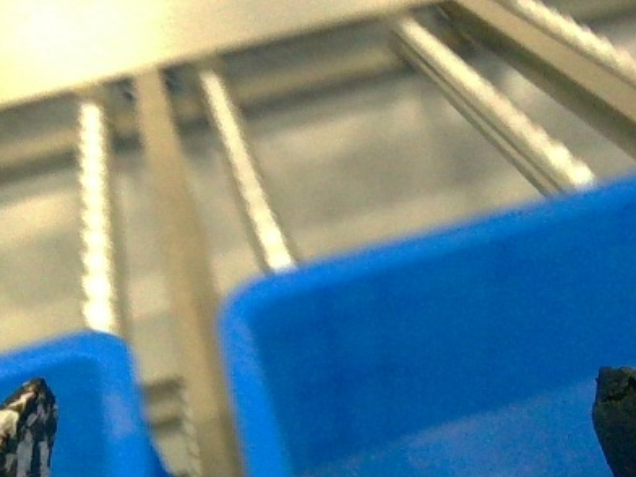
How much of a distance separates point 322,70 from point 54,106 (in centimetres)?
37.6

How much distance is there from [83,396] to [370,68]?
2.445ft

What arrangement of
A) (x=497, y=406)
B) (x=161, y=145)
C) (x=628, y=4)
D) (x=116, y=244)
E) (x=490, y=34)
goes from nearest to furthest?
(x=497, y=406) < (x=116, y=244) < (x=161, y=145) < (x=490, y=34) < (x=628, y=4)

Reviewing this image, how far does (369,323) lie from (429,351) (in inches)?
1.93

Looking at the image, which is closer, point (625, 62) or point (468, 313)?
point (468, 313)

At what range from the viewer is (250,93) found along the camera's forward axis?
0.916 m

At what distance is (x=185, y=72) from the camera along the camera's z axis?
89.6cm

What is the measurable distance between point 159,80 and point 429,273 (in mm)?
618

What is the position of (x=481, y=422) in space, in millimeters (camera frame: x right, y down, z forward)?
(102, 116, 414)

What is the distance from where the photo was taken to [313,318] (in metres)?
0.318

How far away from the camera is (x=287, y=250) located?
2.005 ft

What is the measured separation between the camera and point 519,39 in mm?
820

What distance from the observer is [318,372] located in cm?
34.2

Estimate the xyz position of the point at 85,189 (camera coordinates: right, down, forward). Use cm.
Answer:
(-26.3, -5.6, 72.6)

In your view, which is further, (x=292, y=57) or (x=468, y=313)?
(x=292, y=57)

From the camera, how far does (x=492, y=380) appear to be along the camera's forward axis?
39.6cm

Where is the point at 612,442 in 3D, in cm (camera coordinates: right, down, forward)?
(4.5, 3.1, 10.2)

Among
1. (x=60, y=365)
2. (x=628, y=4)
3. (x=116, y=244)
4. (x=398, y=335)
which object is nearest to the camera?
(x=60, y=365)

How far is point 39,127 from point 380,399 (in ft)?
2.296

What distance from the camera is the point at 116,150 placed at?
846mm

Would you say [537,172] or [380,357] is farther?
[537,172]

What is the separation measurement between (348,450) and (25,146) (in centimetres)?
68.6

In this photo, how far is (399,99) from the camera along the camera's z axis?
38.87 inches
